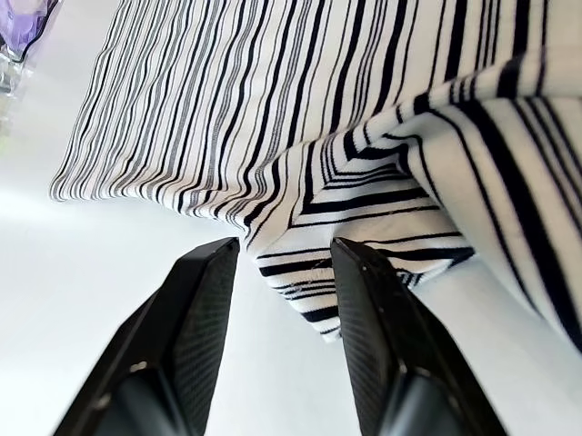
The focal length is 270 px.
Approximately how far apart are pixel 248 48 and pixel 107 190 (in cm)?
15.5

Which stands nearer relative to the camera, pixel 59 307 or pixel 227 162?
pixel 227 162

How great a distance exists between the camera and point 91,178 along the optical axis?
0.244 metres

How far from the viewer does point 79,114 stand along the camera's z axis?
0.959 ft

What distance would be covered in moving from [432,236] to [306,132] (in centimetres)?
7.5

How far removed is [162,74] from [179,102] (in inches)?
1.89

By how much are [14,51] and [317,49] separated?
0.699 metres

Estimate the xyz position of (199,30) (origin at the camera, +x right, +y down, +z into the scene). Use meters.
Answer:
(-0.071, -0.154, 0.208)

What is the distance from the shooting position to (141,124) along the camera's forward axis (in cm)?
22.5

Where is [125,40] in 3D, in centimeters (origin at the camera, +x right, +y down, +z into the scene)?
(-17.1, -19.8, 28.0)

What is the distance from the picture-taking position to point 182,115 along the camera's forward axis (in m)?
0.196

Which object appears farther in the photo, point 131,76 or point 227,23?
point 131,76

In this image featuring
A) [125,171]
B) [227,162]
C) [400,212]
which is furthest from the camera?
[125,171]

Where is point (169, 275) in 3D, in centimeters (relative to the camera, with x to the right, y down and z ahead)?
(-3.0, 1.0, 6.7)

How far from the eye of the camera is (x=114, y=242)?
20.3 cm

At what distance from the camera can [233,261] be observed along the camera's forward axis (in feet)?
0.299

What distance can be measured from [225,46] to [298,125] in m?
0.100

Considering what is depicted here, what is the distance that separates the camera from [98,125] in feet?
0.863

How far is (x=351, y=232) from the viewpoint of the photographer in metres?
0.103

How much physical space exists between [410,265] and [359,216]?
0.081 feet

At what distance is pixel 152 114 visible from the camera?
219 mm

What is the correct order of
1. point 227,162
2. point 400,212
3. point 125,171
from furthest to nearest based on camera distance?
1. point 125,171
2. point 227,162
3. point 400,212

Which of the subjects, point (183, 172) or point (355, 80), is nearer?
point (355, 80)
